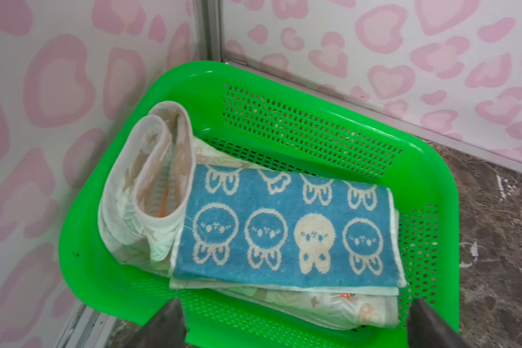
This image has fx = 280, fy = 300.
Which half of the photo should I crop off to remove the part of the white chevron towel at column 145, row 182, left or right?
Left.
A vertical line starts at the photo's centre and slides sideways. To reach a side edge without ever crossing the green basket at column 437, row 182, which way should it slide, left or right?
Left.
